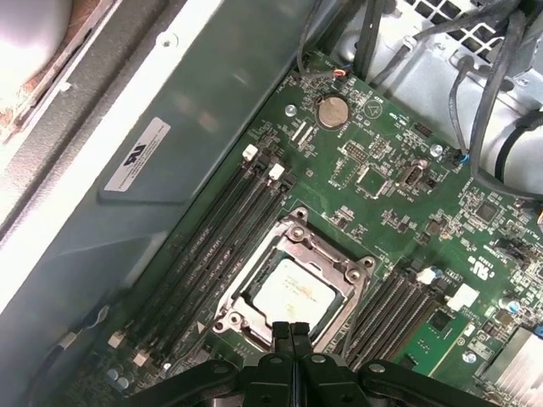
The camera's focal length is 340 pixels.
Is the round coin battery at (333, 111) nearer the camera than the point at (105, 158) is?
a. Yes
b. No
b
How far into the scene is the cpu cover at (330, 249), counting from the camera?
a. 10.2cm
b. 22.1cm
b
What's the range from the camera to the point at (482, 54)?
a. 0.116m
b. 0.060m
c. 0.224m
c
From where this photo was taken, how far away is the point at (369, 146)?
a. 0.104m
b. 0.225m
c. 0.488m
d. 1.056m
b
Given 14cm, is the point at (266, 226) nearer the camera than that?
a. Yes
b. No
b
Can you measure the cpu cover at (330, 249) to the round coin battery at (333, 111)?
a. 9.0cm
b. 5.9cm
a
